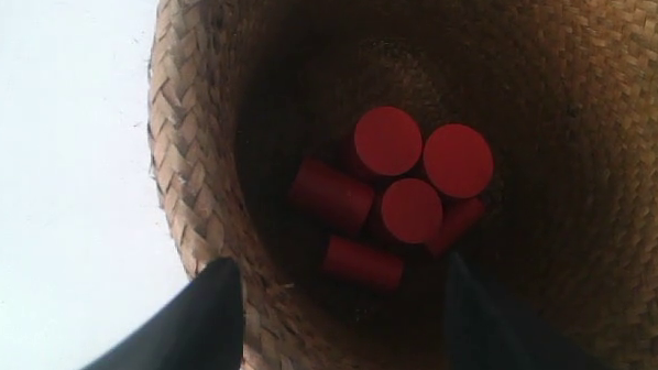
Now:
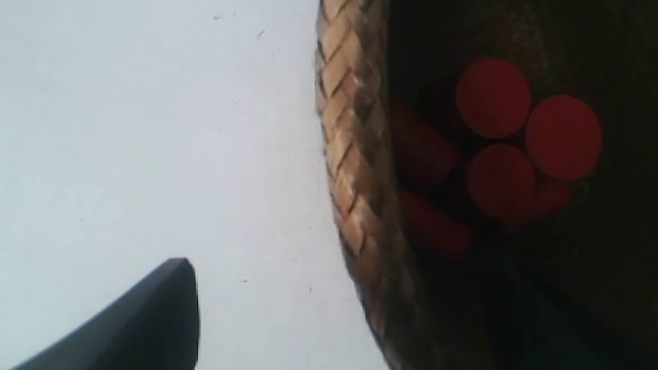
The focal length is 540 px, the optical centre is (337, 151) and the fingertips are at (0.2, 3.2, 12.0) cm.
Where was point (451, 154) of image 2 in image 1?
[366, 195]
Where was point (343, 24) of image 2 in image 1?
[164, 140]
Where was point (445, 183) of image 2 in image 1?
[366, 224]
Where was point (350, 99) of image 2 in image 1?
[179, 193]
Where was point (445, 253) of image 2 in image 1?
[382, 286]
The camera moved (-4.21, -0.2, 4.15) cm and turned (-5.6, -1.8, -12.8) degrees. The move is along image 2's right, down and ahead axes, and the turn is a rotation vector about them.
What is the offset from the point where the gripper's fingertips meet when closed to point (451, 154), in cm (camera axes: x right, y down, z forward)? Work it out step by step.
In image 1: (366, 195)
Lens distortion: small
Corrected for the turn = (366, 195) rotated by (5.6, 1.8, 12.8) degrees = (378, 150)
Disparity in x = 378 - 451 = -73 px
Pixels from centre = 378 - 337 = 41 px
Depth = (focal length × move right - pixels from centre × move ahead) / disparity = (540 × (-4.21) - 41 × 4.15) / (-73) = (-2273.4 - 170.15) / (-73) = -2443.55 / (-73) = 33.5 cm
Right of the camera = (x - centre x) × depth / focal length = (451 - 337) × 33.5 / 540 = 7.1 cm
Down from the camera = (y - centre y) × depth / focal length = (154 - 151) × 33.5 / 540 = 0.2 cm
Offset = (right, down, depth) - fingertips = (7.1, 0.2, 33.5) - (0.2, 3.2, 12.0) = (6.9, -3.0, 21.5) cm
Between the fingers? no
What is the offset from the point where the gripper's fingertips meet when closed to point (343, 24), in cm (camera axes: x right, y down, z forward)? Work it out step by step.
In image 1: (164, 140)
Lens distortion: small
Corrected for the turn = (164, 140) rotated by (5.6, 1.8, 12.8) degrees = (193, 51)
Disparity in x = 193 - 343 = -150 px
Pixels from centre = 193 - 337 = -144 px
Depth = (focal length × move right - pixels from centre × move ahead) / disparity = (540 × (-4.21) - (-144) × 4.15) / (-150) = (-2273.4 - (-597.6)) / (-150) = -1675.8 / (-150) = 11.2 cm
Right of the camera = (x - centre x) × depth / focal length = (343 - 337) × 11.2 / 540 = 0.1 cm
Down from the camera = (y - centre y) × depth / focal length = (24 - 151) × 11.2 / 540 = -2.6 cm
Offset = (right, down, depth) - fingertips = (0.1, -2.6, 11.2) - (0.2, 3.2, 12.0) = (-0.1, -5.8, -0.8) cm
Between the fingers? no
